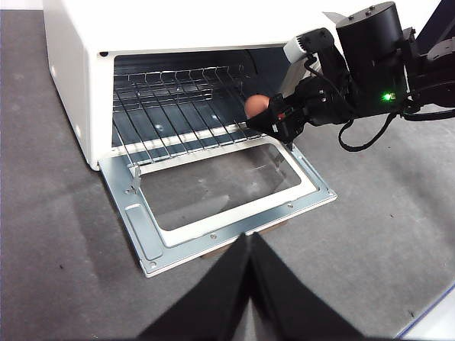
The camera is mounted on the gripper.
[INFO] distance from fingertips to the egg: 0.405 metres
